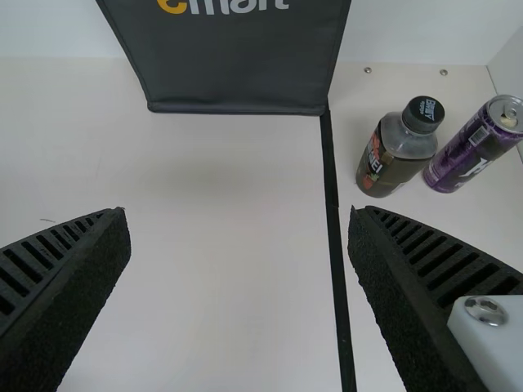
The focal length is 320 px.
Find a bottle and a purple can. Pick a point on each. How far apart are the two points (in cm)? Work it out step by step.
Bottle: at (398, 149), depth ≈ 37.4 cm
Purple can: at (474, 147), depth ≈ 39.2 cm
Offset across the image ≈ 10.3 cm
Depth offset = 39.2 − 37.4 = 1.8 cm
Distance = √(offset across the image² + depth offset²) = √(10.3² + 1.8²) = 10.5 cm
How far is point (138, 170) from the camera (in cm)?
49.5
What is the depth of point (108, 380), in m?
0.374
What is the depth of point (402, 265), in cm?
8.1
